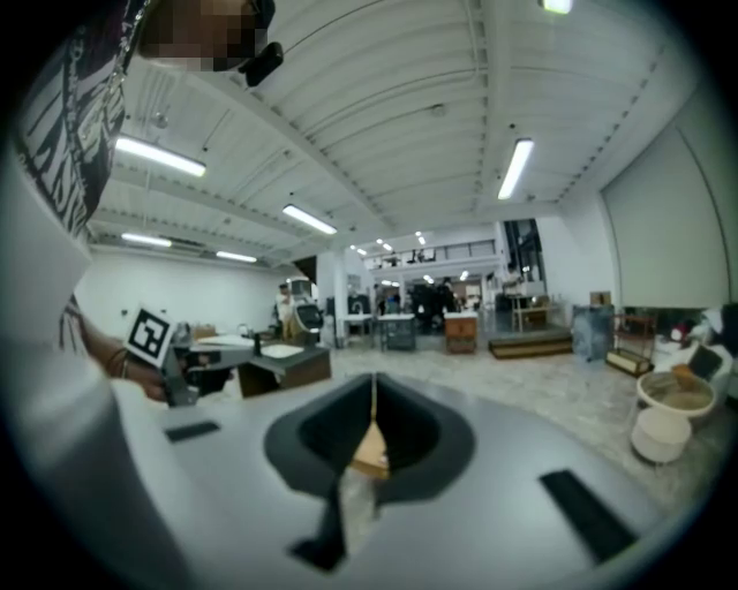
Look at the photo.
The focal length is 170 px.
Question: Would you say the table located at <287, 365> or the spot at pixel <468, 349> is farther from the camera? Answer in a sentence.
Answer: The spot at pixel <468, 349> is further.

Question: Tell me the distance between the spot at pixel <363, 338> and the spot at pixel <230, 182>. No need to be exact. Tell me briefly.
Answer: Just about 415cm.

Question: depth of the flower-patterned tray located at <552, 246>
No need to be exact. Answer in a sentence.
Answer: I can't answer that: there isn't a flower-patterned tray in the photo.

